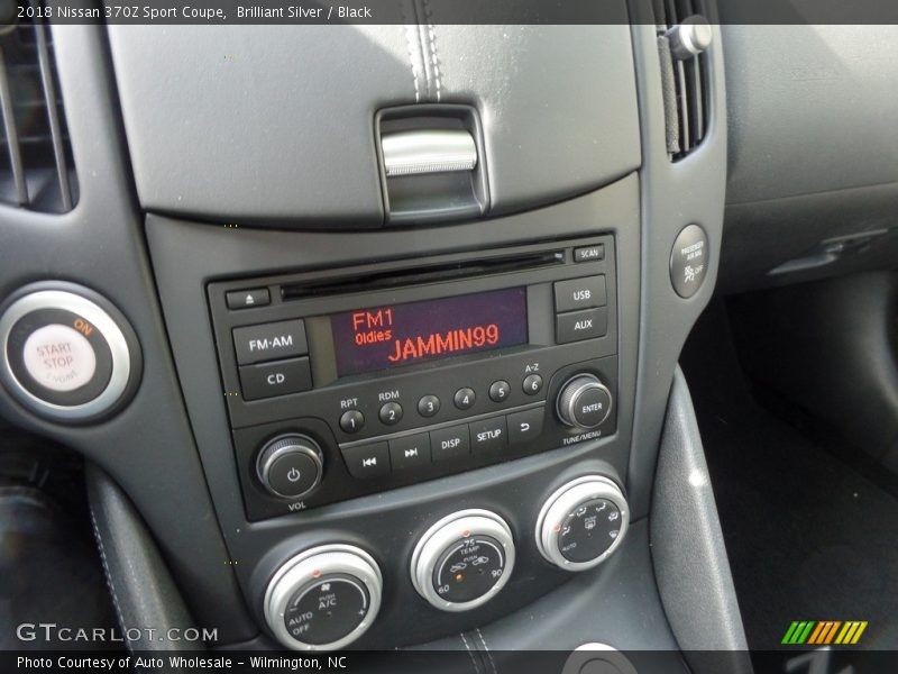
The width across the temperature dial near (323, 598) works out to 5.7 centimetres.
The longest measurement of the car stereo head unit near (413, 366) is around 18.2 centimetres.
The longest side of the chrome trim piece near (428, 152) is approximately 4.0 centimetres.
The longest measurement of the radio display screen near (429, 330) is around 8.9 centimetres.
